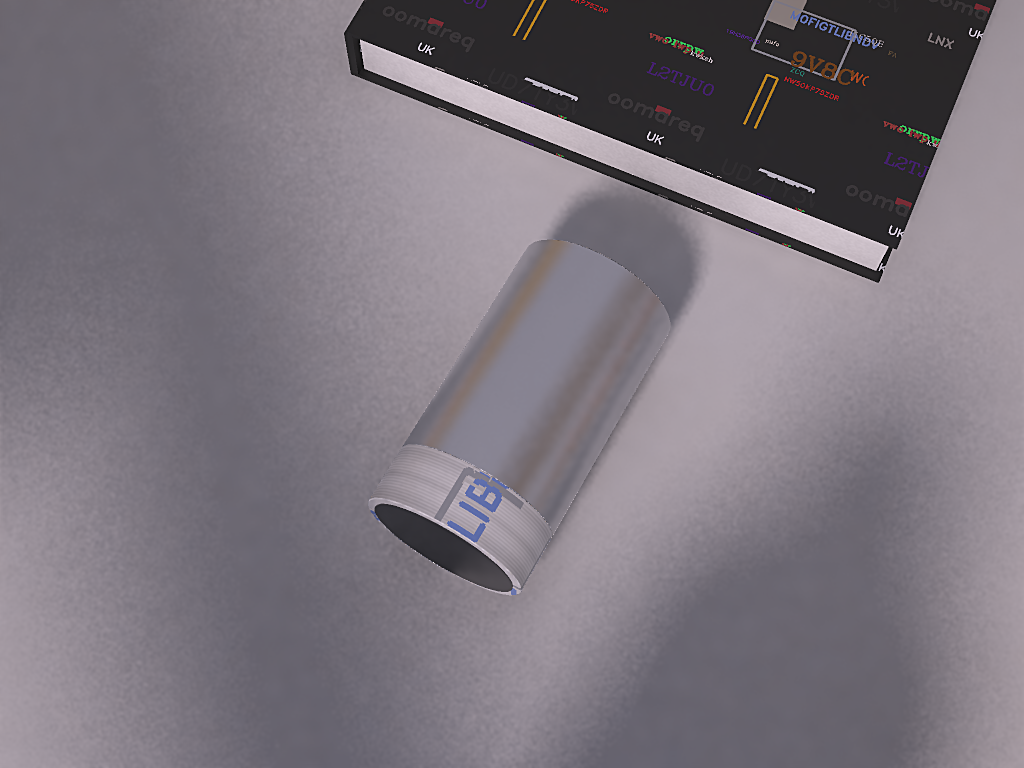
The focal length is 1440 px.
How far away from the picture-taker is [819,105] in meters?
0.304

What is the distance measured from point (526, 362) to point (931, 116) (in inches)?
4.25

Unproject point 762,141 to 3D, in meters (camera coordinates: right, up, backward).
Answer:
(0.052, 0.051, -0.300)

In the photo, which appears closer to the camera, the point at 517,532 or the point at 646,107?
the point at 517,532

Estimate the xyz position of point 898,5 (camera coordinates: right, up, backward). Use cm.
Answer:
(8.4, 8.3, -31.3)

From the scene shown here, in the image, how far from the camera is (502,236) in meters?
0.310

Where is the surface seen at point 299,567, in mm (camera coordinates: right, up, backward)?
(-42, -36, -282)

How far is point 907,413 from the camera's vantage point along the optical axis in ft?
0.968

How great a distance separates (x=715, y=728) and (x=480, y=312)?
3.83 inches

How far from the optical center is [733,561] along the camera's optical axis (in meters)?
0.283

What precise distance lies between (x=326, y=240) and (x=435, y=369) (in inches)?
1.52

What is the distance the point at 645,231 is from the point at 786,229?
1.18 inches

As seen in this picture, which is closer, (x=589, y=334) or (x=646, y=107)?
(x=589, y=334)

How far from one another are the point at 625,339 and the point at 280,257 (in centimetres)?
8.3

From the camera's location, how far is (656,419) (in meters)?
0.294

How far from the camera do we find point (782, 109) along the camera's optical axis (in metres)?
0.303

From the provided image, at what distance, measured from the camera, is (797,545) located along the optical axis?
11.19 inches

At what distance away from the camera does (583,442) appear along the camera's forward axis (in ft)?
0.871

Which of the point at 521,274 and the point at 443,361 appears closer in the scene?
the point at 521,274

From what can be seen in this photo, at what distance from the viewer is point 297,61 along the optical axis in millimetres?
327

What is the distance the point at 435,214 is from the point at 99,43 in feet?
0.293
